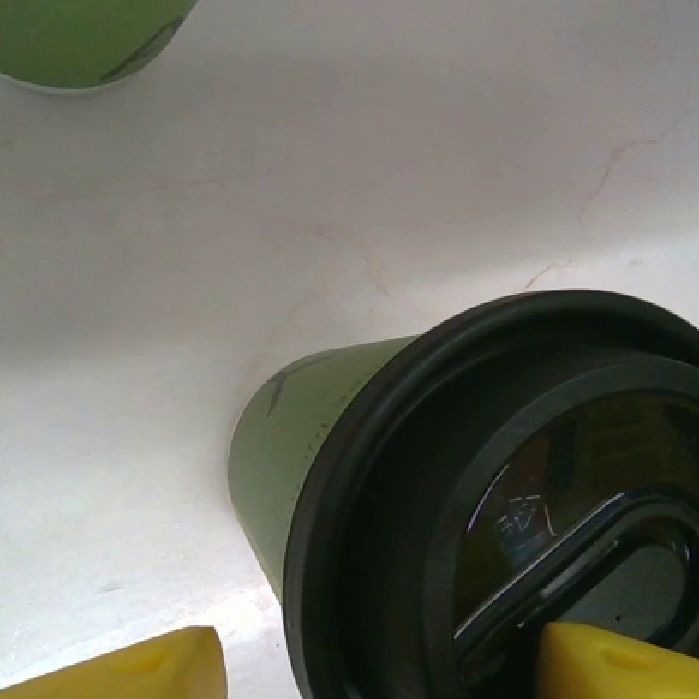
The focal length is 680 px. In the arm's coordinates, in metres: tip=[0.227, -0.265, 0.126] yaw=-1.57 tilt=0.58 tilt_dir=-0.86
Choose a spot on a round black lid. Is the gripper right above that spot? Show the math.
Round black lid: pixel (574, 533)
Spot straight below the gripper: (380, 661)
Error right in the image ≈ 0.024 m
Error up in the image ≈ 0.017 m
Image right, in the arm's axes = (cos(yaw), sin(yaw)) = (cos(-1.57), sin(-1.57)) = (0.001, -1.000)
Image up, in the arm's axes = (-sin(yaw), cos(yaw)) = (1.000, 0.001)
Move = error right · image right + error up · image up = 0.024 · (0.001, -1.000) + 0.017 · (1.000, 0.001) = (0.017, -0.024) m
New position = tip + move = (0.227, -0.265) + (0.017, -0.024) = (0.244, -0.289) m
Distance to move = √(0.017² + (-0.024)²) = 0.029 m
Lined up (within 0.02 m)? 0.029 ≥ 0.02, so no
